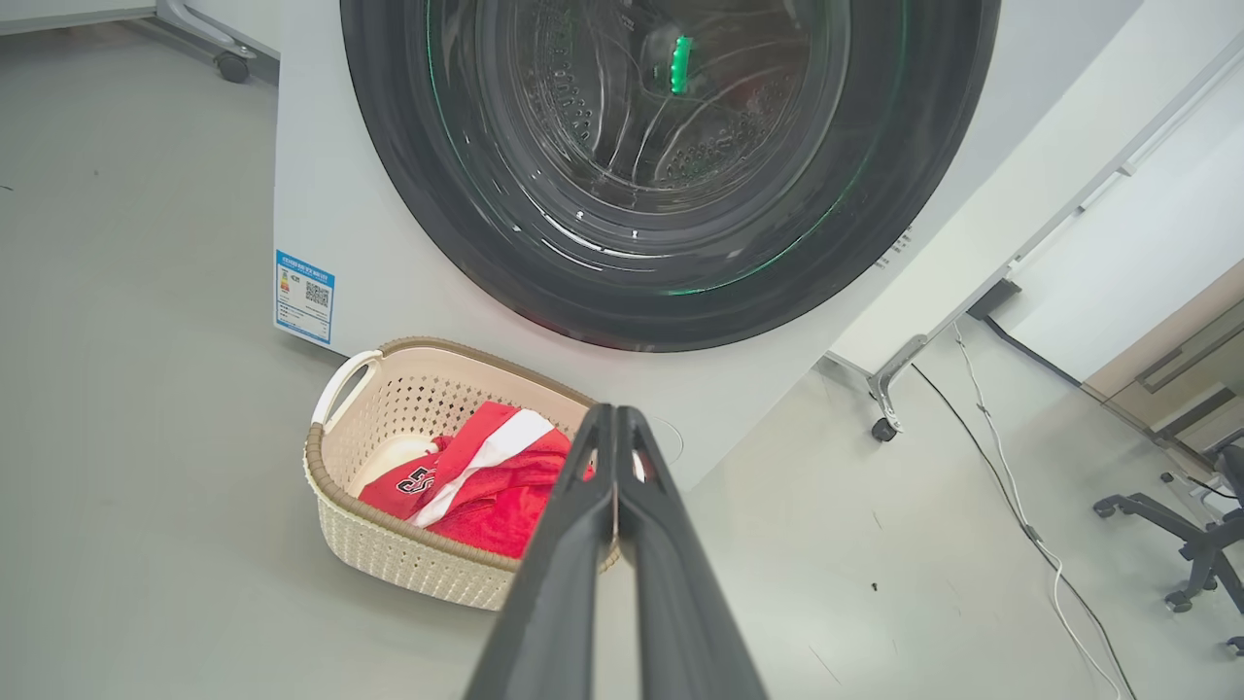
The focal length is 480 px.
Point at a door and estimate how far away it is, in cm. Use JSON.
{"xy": [457, 224], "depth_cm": 44.0}
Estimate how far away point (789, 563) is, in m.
0.712
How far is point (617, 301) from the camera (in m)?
0.461
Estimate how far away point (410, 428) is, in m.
0.498
